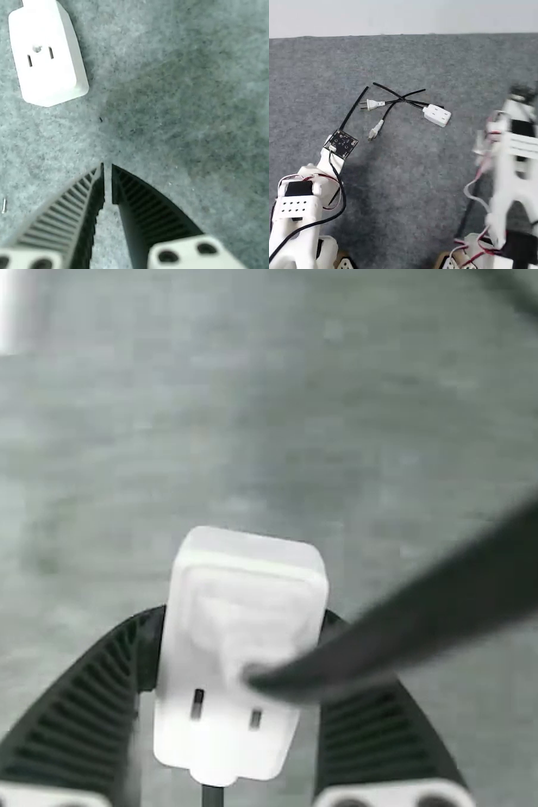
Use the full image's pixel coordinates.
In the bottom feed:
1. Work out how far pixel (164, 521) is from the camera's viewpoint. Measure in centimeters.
18.0 cm
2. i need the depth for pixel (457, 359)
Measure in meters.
0.166 m
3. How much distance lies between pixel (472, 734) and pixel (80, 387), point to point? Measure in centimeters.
17.9 cm
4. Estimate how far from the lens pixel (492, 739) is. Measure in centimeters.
19.2 cm
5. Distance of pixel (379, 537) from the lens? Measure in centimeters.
17.8 cm
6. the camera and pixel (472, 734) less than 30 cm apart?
Yes
